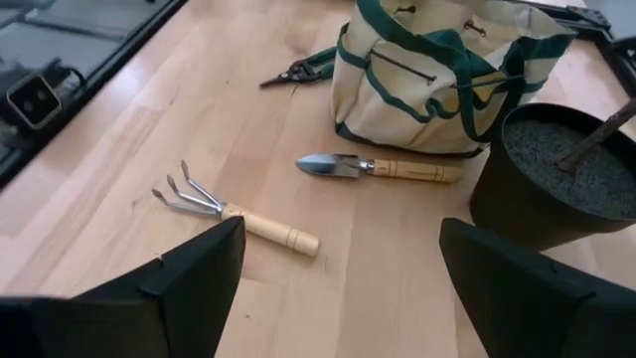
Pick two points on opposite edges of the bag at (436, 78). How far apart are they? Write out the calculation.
Real size ≈ 19.1 cm
Edge pixels: (333, 78), (547, 78)
Size in the image = 547 − 333 = 214 px
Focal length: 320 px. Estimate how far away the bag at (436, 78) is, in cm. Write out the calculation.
Depth = focal length × real size / size in the image = 320 × 19.1 / 214 = 28.6 cm
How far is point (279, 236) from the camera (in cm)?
27.2
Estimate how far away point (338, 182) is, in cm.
33.0
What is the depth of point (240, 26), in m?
0.494
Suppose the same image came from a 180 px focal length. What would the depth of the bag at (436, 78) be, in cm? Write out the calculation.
Depth = focal length × real size / size in the image = 180 × 19.1 / 214 = 16.1 cm
